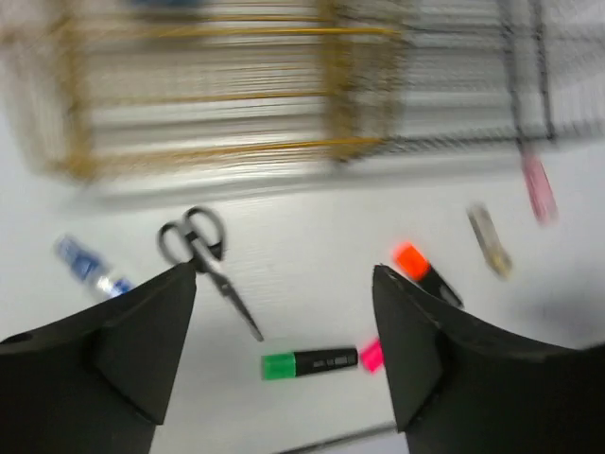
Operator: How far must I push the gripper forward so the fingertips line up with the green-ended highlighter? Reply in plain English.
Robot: Still 2.2 inches.
